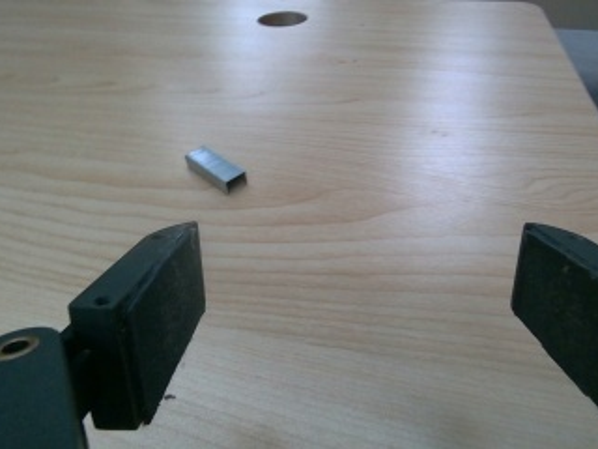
**Tell me the distance from the viewpoint to the staple strip. In m, please. Number only. Not visible? Then just say "None".**
0.206

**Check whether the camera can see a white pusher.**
Nope

